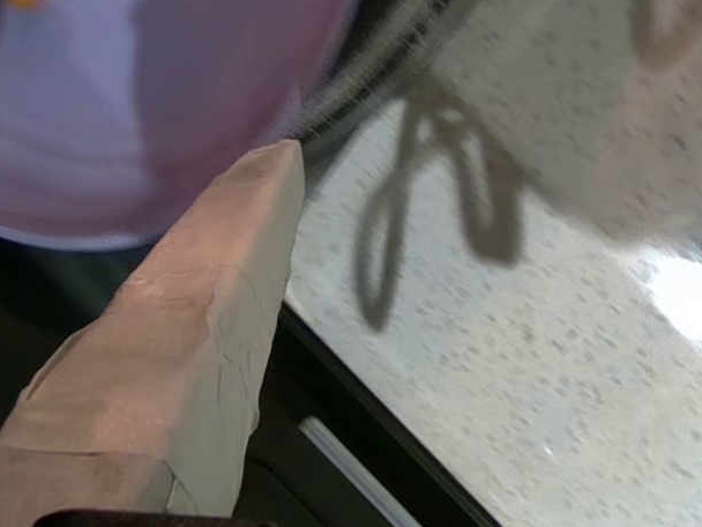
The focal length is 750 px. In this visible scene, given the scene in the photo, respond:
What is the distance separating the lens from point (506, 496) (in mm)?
265

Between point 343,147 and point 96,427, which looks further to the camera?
point 343,147

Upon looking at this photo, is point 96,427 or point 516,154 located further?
point 516,154

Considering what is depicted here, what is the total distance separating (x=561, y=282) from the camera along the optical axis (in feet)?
0.72

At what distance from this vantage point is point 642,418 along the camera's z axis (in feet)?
0.73

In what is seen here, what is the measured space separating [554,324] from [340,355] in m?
0.09

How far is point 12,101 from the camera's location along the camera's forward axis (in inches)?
8.36

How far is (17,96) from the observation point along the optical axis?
8.35 inches

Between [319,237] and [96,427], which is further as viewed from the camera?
[319,237]

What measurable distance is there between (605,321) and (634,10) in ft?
0.30

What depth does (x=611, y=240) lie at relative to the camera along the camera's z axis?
0.21 metres

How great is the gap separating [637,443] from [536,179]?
9.1 centimetres

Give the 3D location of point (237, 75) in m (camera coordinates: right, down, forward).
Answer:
(-0.027, -0.045, 0.182)

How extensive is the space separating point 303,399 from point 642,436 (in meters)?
0.12

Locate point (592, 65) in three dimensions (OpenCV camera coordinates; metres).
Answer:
(0.065, -0.054, 0.191)

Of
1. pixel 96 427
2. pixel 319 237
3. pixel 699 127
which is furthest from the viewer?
pixel 319 237

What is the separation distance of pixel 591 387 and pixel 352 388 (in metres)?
0.09

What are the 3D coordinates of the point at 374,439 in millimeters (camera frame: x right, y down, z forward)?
(10, 63, 275)

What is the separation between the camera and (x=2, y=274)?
24.8 centimetres

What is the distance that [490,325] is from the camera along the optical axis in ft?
0.79

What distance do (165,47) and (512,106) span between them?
0.307ft

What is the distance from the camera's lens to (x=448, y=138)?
222 mm

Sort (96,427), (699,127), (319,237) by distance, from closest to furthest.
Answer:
(96,427) → (699,127) → (319,237)
